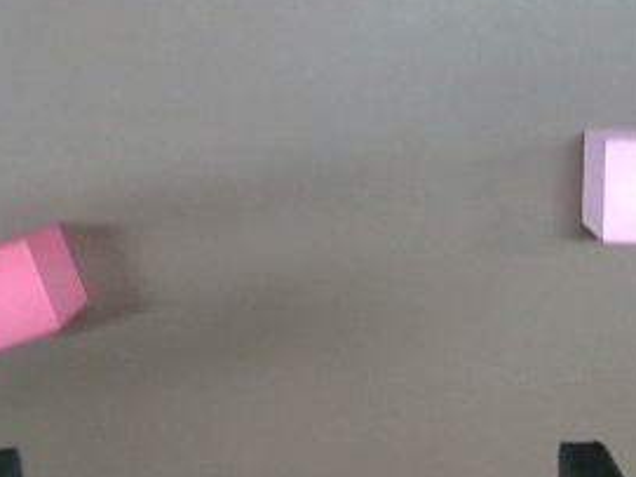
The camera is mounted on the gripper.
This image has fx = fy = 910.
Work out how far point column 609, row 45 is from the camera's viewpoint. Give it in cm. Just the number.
57.0

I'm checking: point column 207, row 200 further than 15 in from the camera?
yes

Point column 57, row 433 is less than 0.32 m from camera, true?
no

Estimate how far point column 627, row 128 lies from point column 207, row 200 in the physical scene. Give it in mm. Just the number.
281

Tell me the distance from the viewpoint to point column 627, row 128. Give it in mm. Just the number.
581

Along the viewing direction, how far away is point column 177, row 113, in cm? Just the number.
59.9

